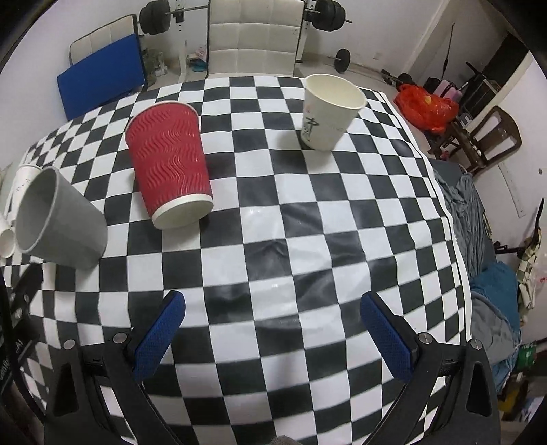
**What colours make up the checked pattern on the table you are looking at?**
Black and white

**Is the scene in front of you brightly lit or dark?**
Brightly lit

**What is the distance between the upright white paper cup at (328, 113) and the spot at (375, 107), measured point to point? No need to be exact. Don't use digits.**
Two hundred twenty-seven millimetres

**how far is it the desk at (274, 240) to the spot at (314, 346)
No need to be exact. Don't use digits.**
One hundred fifteen millimetres

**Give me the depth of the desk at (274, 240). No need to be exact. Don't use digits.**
Two hundred twelve millimetres

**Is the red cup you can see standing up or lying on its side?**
The red cup is lying on its side.

